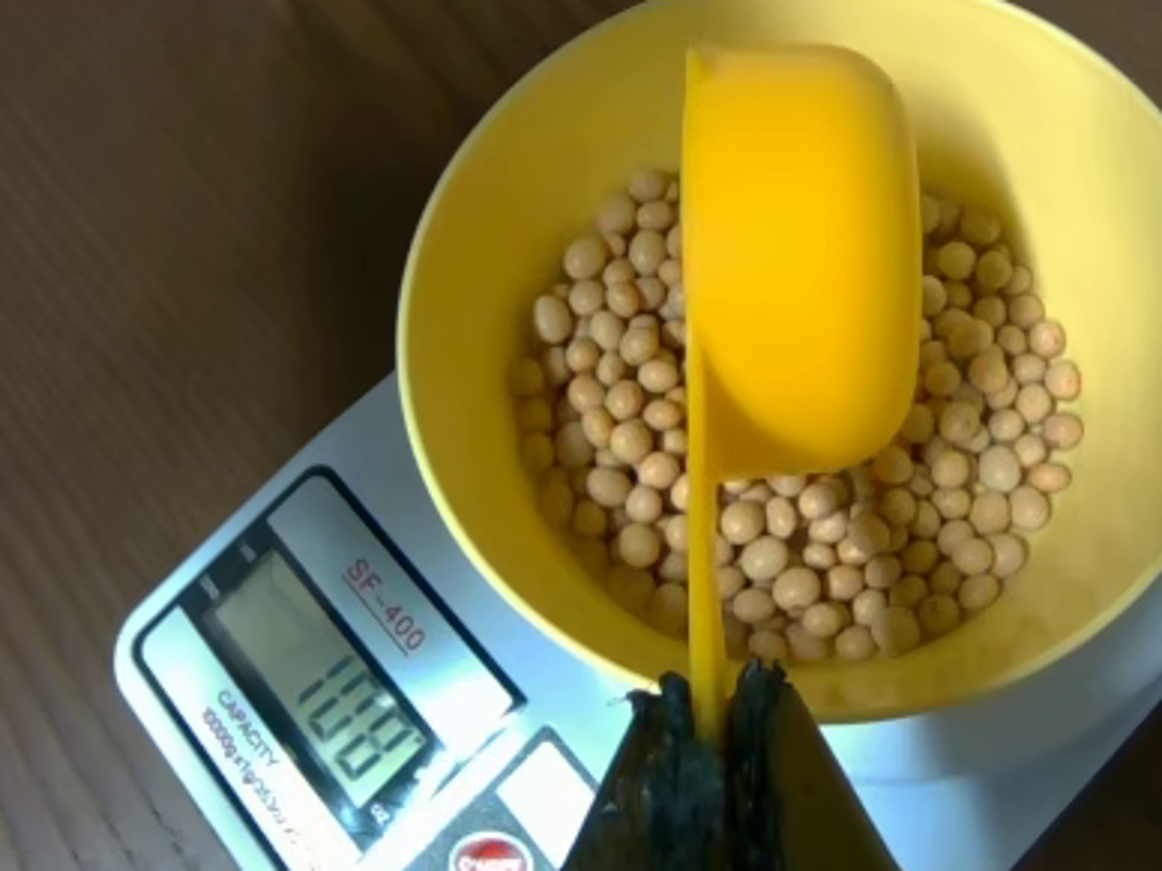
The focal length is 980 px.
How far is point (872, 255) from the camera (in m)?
0.12
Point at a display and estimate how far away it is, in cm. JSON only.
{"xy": [363, 740], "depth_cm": 18.4}
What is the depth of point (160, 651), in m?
0.20
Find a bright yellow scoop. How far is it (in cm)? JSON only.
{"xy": [798, 142], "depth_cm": 12.0}
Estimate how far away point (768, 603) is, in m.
0.16
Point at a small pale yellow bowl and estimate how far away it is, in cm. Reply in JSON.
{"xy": [1049, 145], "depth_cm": 15.6}
